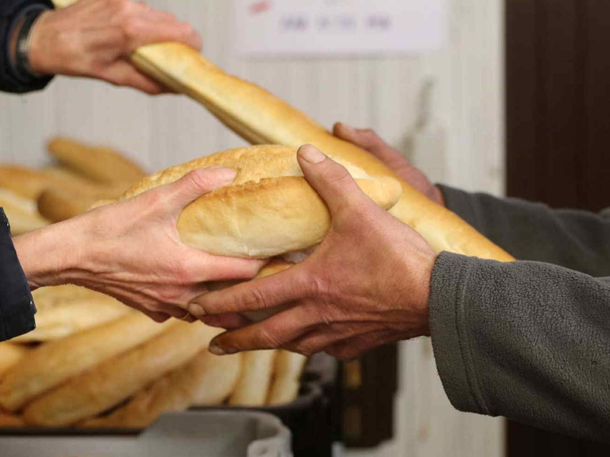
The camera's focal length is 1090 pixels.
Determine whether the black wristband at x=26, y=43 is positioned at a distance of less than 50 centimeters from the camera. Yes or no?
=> No
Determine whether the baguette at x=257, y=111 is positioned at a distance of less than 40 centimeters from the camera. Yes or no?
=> No
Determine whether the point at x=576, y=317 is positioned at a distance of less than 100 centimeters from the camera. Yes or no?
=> Yes
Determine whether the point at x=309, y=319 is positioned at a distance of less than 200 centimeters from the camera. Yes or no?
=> Yes
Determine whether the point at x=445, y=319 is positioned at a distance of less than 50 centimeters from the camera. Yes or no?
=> No
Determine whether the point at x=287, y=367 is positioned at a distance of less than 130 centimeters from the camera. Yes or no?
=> Yes
